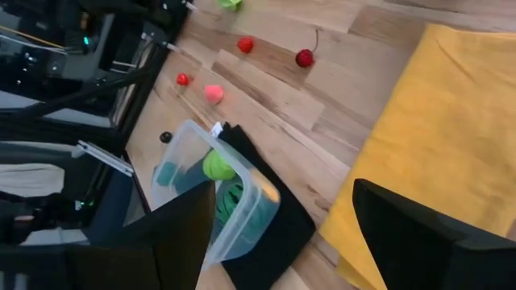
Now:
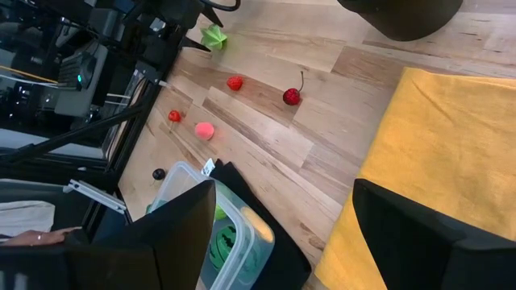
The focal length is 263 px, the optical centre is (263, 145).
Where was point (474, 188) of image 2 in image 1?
[490, 149]
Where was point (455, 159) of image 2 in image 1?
[472, 121]
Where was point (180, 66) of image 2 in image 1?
[189, 28]
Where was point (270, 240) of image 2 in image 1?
[276, 200]
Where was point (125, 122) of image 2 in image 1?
[132, 86]
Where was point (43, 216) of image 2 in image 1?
[53, 179]
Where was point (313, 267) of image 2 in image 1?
[317, 226]
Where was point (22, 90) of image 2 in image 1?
[29, 57]
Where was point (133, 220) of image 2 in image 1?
[140, 183]
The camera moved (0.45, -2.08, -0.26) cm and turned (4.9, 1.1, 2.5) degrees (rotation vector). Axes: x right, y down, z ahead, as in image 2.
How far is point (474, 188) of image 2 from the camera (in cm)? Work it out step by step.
Match in image 1: (490, 149)
Lens distortion: small
With the camera's turn undone = (490, 149) rotated by (-4.9, -1.1, -2.5) degrees = (483, 162)
Disparity in y = 162 - 188 = -26 px
Pixels from centre = 162 - 145 = 17 px
Depth = (focal length * move down - pixels from centre * move ahead) / disparity = (263 * (-2.08) - 17 * (-0.26)) / (-26) = (-547.04 - (-4.42)) / (-26) = -542.62 / (-26) = 20.9 cm
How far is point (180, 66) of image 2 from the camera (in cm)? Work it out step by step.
Match in image 1: (189, 28)
Lens distortion: small
With the camera's turn undone = (189, 28) rotated by (-4.9, -1.1, -2.5) degrees = (182, 57)
Disparity in y = 57 - 66 = -9 px, too small to triangulate
Depth by eye ~ 63.2 cm
